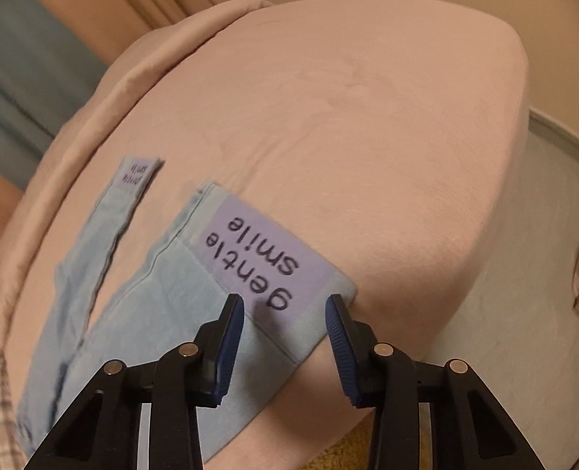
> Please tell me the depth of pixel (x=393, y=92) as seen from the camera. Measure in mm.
167 mm
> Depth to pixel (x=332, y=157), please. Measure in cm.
16.1 cm
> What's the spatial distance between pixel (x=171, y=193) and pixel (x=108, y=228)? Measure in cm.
11.0 cm
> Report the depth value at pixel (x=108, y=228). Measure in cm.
25.1 cm
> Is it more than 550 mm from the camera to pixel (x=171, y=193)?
No
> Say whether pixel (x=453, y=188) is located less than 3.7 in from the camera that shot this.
No
